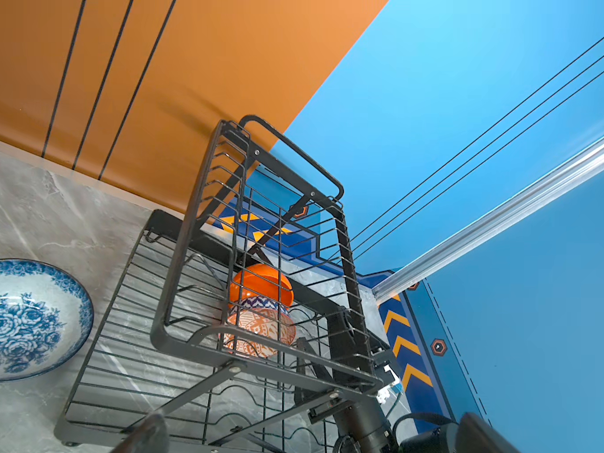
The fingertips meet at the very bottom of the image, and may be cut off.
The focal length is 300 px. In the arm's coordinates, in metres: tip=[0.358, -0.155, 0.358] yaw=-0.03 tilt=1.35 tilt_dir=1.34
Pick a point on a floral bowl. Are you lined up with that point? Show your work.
Floral bowl: pixel (7, 316)
Spot straight below the gripper: below the image
Error right in the image ≈ -0.127 m
Error up in the image ≈ 0.158 m
Image right, in the arm's axes = (cos(yaw), sin(yaw)) = (cos(-0.03), sin(-0.03)) = (1.000, -0.030)
Image up, in the arm's axes = (-sin(yaw), cos(yaw)) = (0.030, 1.000)
Move = error right × image right + error up × image up = -0.127 × (1.000, -0.030) + 0.158 × (0.030, 1.000) = (-0.122, 0.162) m
New position = tip + move = (0.358, -0.155) + (-0.122, 0.162) = (0.236, 0.007) m
Distance to move = √((-0.122)² + 0.162²) = 0.203 m
Lined up (within 0.02 m)? 0.203 ≥ 0.02, so no
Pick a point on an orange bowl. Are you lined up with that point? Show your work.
Orange bowl: pixel (261, 279)
Spot straight below the gripper: below the image
Error right in the image ≈ 0.111 m
Error up in the image ≈ 0.293 m
Image right, in the arm's axes = (cos(yaw), sin(yaw)) = (cos(-0.03), sin(-0.03)) = (1.000, -0.030)
Image up, in the arm's axes = (-sin(yaw), cos(yaw)) = (0.030, 1.000)
Move = error right × image right + error up × image up = 0.111 × (1.000, -0.030) + 0.293 × (0.030, 1.000) = (0.120, 0.290) m
New position = tip + move = (0.358, -0.155) + (0.120, 0.290) = (0.478, 0.135) m
Distance to move = √(0.120² + 0.290²) = 0.314 m
Lined up (within 0.02 m)? 0.314 ≥ 0.02, so no
